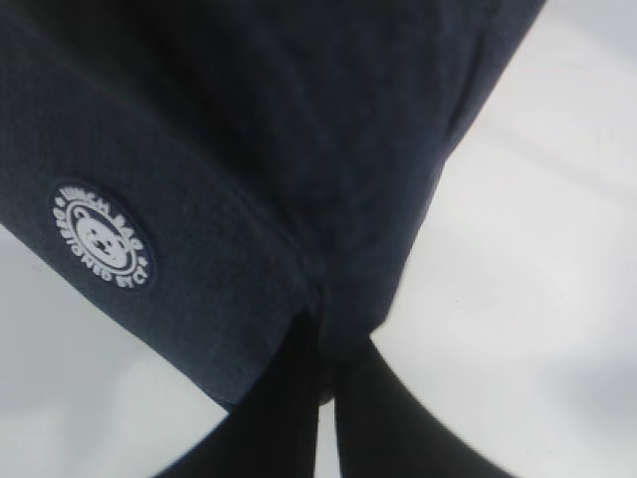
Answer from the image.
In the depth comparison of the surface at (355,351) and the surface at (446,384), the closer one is the surface at (355,351).
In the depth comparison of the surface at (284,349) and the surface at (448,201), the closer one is the surface at (284,349).
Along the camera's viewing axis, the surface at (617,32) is 0.284 meters out.
